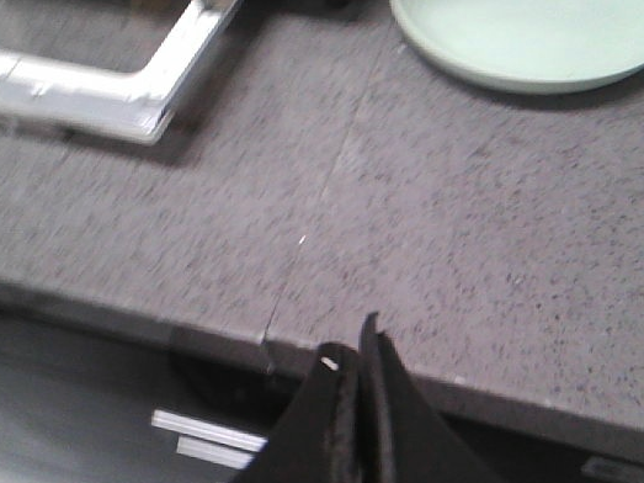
> Is the separation between point (101, 282) and the camera under 50 centimetres?
yes
> Would point (192, 155) be farther from the viewpoint than point (338, 332)?
yes
> Between point (522, 308) and point (358, 436), which is at greater depth? Use a full sentence.
Of point (522, 308) and point (358, 436), the one sitting further away is point (522, 308).
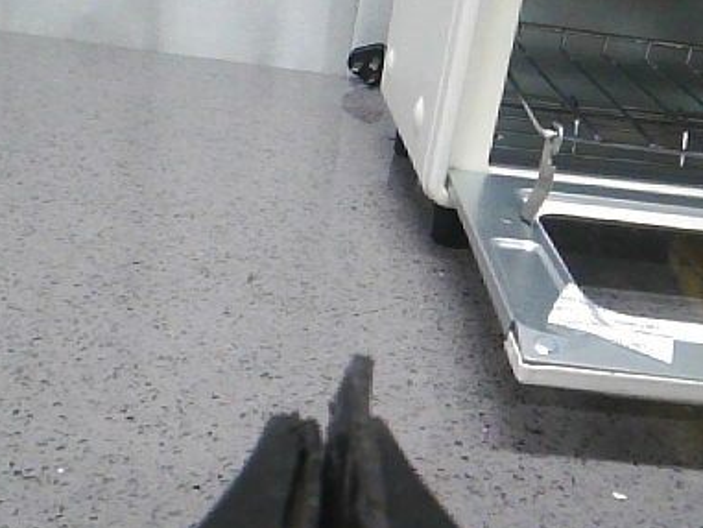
> Is the separation between point (663, 54) and the camera under 40 centimetres?
no
> Would point (229, 364) be farther from the viewpoint than point (111, 181)?
no
> Between point (513, 484) and point (388, 364), which is at greater depth? Use a full sentence.
Of point (513, 484) and point (388, 364), the one sitting further away is point (388, 364).
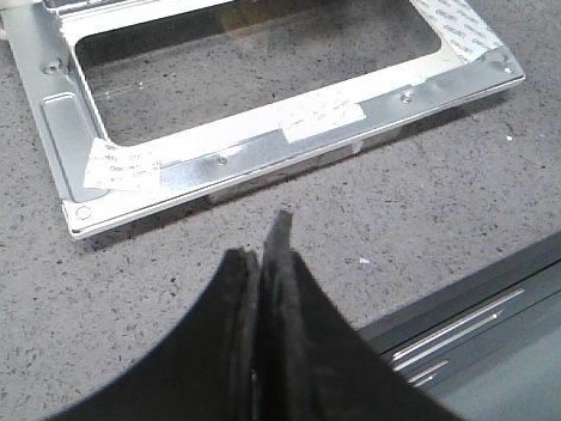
> Is the separation between point (123, 166) and the camera under 70 centimetres?
yes
> Would point (136, 377) be farther from the viewpoint than point (255, 180)?
no
> Between point (263, 175) and point (279, 60), which is at greater depth? Use a full sentence.
Of point (263, 175) and point (279, 60), the one sitting further away is point (279, 60).
